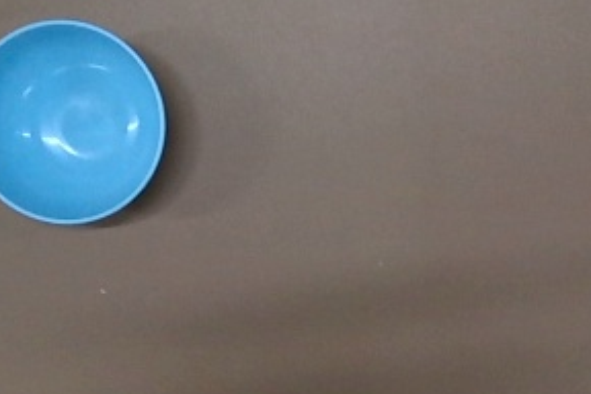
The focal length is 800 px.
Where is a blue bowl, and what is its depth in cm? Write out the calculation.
Location: (62, 101)
Endpoints: (64, 21), (64, 222)
Size in the image = 222 - 21 = 201 px
Actual size ~ 13.5 cm
Depth = focal length * actual size / size in the image = 800 * 13.5 / 201 = 53.7 cm
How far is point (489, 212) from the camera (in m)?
0.578
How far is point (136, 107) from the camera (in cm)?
55.7
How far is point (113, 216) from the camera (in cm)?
58.1
